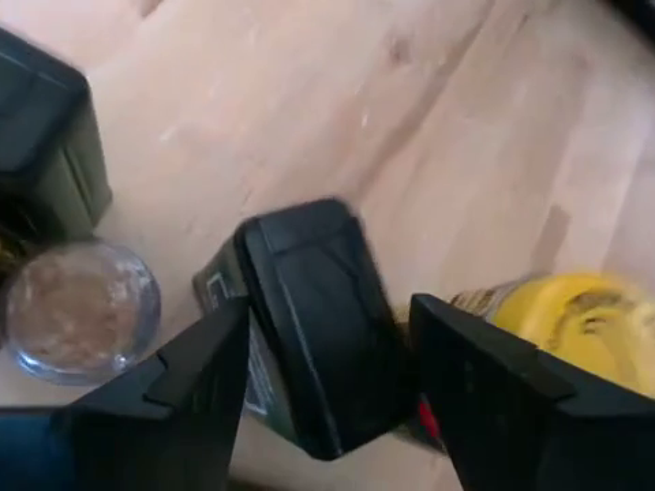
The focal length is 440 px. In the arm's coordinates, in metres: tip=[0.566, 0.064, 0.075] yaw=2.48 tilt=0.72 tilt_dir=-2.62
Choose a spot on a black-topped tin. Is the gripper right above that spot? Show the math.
Black-topped tin: at (310, 295)
Where the gripper would land: (330, 317)
Offset right in the picture ≈ -0.010 m
Offset up in the picture ≈ 0.002 m
Picture right, in the arm's axes = (cos(yaw), sin(yaw)) = (cos(2.48), sin(2.48)) = (-0.789, 0.614)
Picture up, in the arm's axes = (-sin(yaw), cos(yaw)) = (-0.614, -0.789)
Move = offset right × picture right + offset up × picture up = -0.010 × (-0.789, 0.614) + 0.002 × (-0.614, -0.789) = (0.007, -0.008) m
Target = tip + move = (0.566, 0.064) + (0.007, -0.008) = (0.573, 0.056) m
Distance to move = √(0.007² + (-0.008)²) = 0.011 m
Lined up (within 0.02 m)? 0.011 < 0.02, so yes
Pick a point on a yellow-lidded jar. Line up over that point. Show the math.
Yellow-lidded jar: at (590, 334)
Where the gripper would land: (330, 317)
Offset right in the picture ≈ 0.041 m
Offset up in the picture ≈ -0.006 m
Picture right, in the arm's axes = (cos(yaw), sin(yaw)) = (cos(2.48), sin(2.48)) = (-0.789, 0.614)
Picture up, in the arm's axes = (-sin(yaw), cos(yaw)) = (-0.614, -0.789)
Move = offset right × picture right + offset up × picture up = 0.041 × (-0.789, 0.614) + (-0.006) × (-0.614, -0.789) = (-0.029, 0.030) m
Target = tip + move = (0.566, 0.064) + (-0.029, 0.030) = (0.537, 0.094) m
Distance to move = √((-0.029)² + 0.030²) = 0.042 m
Lined up already (within 0.02 m)? 0.042 ≥ 0.02, so no
